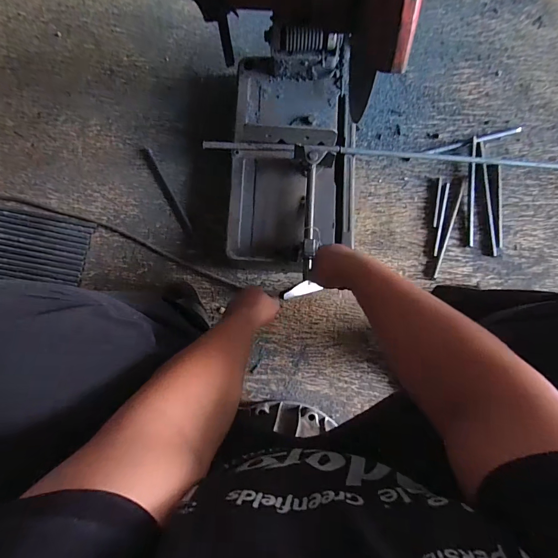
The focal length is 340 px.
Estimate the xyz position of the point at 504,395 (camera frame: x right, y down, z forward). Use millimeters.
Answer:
(153, 79, 231)

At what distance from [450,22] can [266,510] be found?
3.413ft

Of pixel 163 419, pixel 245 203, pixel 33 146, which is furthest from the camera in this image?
pixel 33 146

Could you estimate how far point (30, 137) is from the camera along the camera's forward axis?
751 mm

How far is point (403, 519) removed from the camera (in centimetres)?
19.5

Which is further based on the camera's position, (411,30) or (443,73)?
(443,73)

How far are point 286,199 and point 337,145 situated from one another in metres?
0.157

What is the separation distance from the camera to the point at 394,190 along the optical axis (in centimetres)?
74.6

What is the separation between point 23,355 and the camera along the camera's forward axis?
276mm

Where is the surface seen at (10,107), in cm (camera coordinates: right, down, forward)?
(-60.0, -38.4, 75.7)

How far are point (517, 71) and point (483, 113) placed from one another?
13.3 centimetres

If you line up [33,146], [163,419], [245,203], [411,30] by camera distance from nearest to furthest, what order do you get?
[163,419], [411,30], [245,203], [33,146]

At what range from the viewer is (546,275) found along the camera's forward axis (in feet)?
2.358

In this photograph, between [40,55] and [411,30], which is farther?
[40,55]

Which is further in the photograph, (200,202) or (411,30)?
(200,202)

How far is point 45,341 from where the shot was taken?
11.38 inches

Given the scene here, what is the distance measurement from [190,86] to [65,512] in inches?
32.64

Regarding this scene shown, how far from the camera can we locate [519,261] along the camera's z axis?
72.0cm

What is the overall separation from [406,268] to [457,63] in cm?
49.9

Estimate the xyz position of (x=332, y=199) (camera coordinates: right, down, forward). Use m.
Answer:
(0.106, -0.159, 0.672)

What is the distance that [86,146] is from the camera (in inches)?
29.62

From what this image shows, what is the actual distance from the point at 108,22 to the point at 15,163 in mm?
393

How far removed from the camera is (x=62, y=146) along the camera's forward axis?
2.454ft
